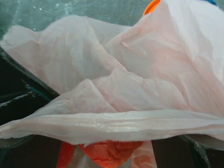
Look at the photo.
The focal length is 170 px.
Question: Report fingertip-to-glossy red fruit located at <111, 152> range. (Unit: metres)
Answer: 0.037 metres

